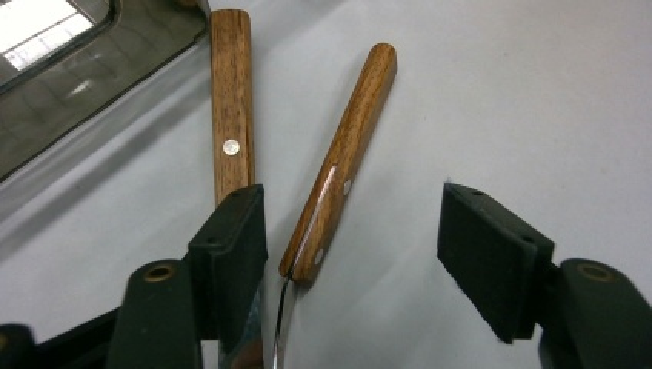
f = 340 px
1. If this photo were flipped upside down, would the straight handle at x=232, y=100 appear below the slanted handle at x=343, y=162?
Yes
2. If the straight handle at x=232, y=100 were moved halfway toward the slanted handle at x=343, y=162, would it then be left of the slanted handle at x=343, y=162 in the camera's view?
Yes
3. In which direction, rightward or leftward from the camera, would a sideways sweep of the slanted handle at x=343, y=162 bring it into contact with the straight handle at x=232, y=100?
Leftward
